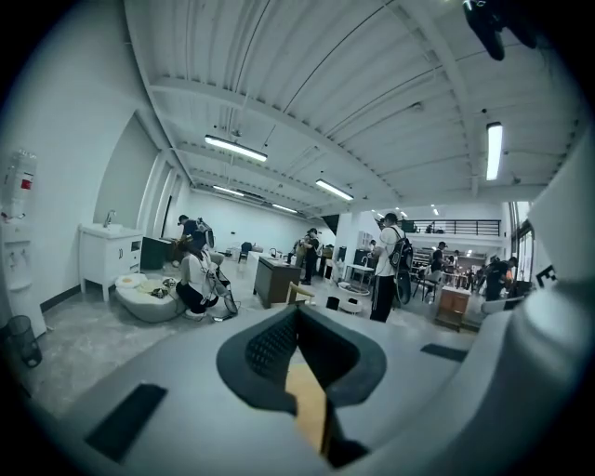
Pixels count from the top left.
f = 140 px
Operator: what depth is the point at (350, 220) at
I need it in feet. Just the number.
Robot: 15.5
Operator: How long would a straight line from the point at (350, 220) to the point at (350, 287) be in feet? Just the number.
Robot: 9.1
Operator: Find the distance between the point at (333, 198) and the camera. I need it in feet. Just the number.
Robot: 14.8
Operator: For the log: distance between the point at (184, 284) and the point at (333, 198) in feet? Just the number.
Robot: 14.7
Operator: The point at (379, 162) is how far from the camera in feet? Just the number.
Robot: 7.3
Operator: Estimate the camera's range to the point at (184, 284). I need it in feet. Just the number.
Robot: 4.2
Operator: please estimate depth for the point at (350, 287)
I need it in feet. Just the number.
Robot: 8.7
